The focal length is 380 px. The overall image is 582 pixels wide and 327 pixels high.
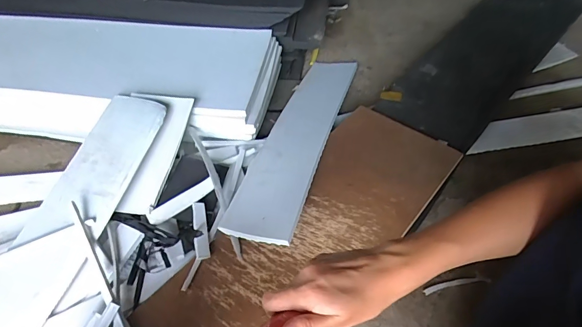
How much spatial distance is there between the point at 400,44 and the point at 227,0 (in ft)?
1.69

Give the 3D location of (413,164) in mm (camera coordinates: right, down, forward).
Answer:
(229, 1, 704)

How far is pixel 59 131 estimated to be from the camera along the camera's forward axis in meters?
0.82

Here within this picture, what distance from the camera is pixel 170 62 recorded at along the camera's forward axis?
883 millimetres

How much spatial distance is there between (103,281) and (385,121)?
56.8 cm

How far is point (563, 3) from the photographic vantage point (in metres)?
1.14

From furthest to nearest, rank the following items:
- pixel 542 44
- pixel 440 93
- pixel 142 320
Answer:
pixel 542 44
pixel 440 93
pixel 142 320

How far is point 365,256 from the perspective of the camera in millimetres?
345

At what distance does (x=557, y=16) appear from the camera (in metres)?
1.13

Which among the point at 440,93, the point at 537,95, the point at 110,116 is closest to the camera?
the point at 110,116

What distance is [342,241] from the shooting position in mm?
598

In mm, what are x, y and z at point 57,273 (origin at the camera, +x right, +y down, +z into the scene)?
(-341, 161, 559)

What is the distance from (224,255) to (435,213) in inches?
16.25

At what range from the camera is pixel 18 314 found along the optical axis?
1.802 feet

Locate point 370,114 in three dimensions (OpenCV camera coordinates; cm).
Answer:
(16.3, -10.1, 77.3)

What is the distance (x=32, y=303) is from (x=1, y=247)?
17.6cm

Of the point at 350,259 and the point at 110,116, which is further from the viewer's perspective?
the point at 110,116

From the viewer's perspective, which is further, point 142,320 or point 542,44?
point 542,44

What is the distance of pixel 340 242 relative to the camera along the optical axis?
0.59 m

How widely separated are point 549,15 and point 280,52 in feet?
2.81

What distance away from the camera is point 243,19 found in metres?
0.86

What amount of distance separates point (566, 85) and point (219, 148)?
0.89 m

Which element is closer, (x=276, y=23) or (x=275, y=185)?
(x=275, y=185)
